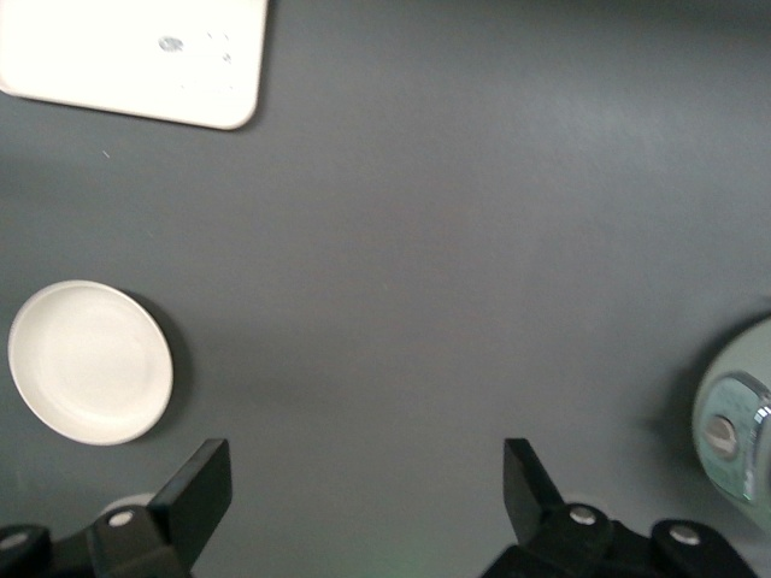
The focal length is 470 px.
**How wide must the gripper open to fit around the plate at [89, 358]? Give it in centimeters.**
20.4

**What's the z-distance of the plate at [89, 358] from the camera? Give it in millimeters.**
566

